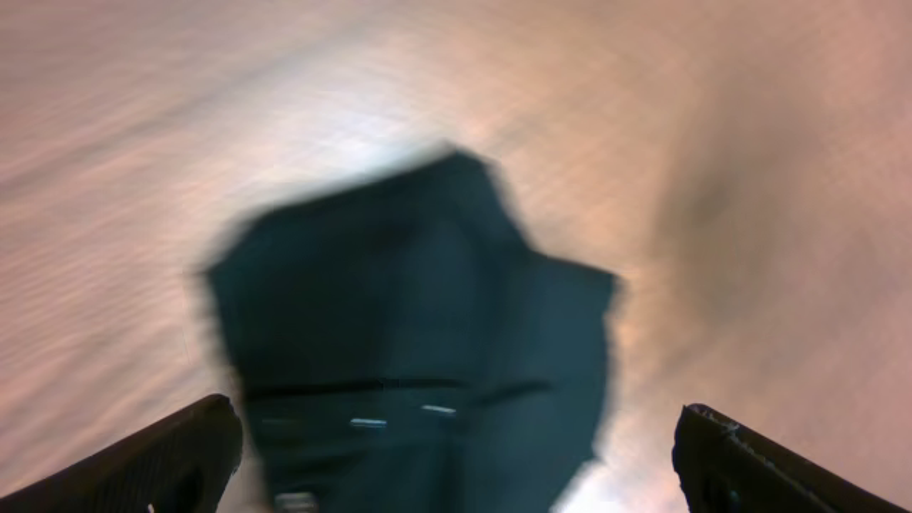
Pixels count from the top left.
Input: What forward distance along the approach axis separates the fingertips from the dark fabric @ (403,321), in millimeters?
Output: about 162 millimeters
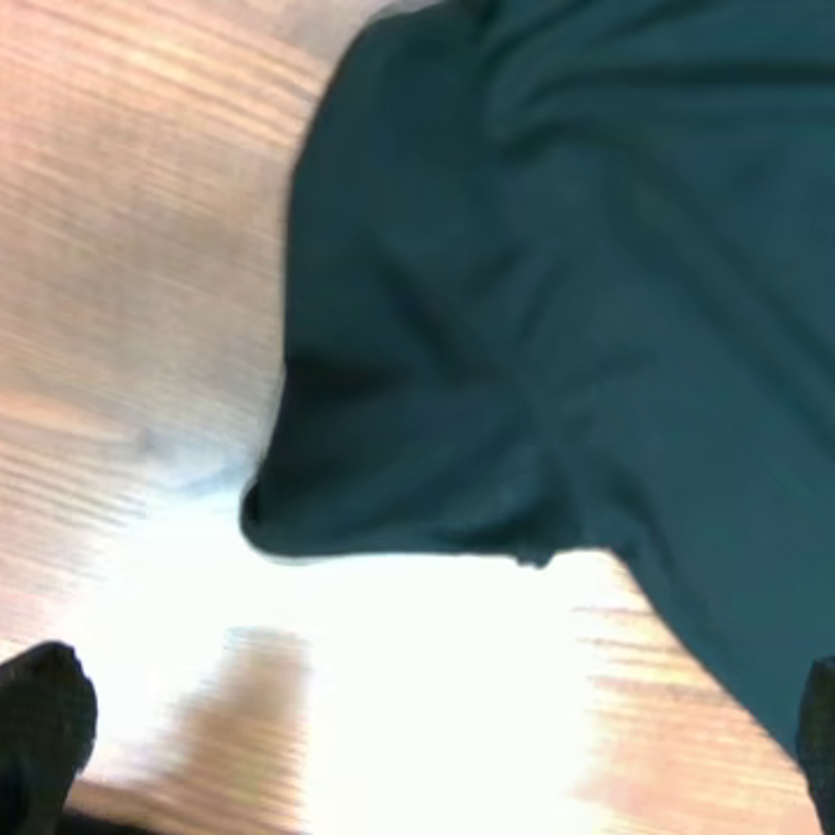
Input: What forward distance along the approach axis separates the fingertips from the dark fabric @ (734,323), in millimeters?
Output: about 225 millimeters
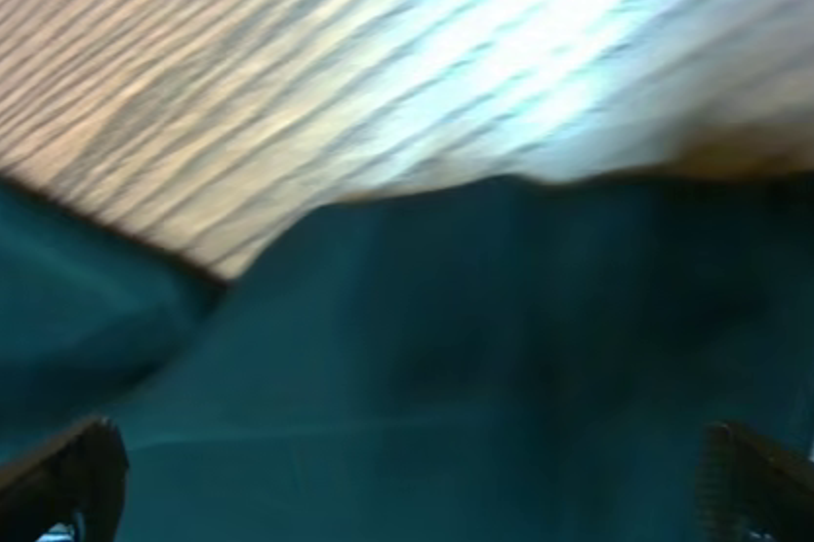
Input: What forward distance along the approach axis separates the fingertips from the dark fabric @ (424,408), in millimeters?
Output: about 77 millimeters
